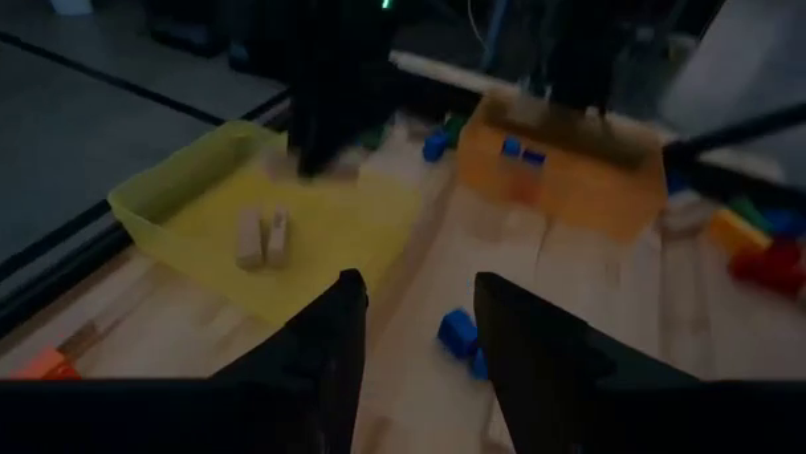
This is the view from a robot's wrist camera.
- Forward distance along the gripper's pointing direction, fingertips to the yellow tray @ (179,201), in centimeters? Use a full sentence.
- Counting only the direction the gripper points, the yellow tray @ (179,201) is ahead of the jaw tips by 36.2cm.
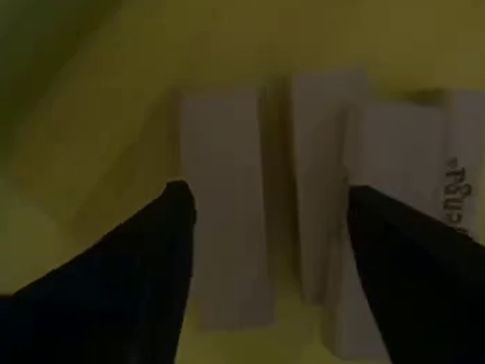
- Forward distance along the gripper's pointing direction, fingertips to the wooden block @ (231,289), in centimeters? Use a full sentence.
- Counting only the direction the gripper points, the wooden block @ (231,289) is ahead of the jaw tips by 1.8cm.
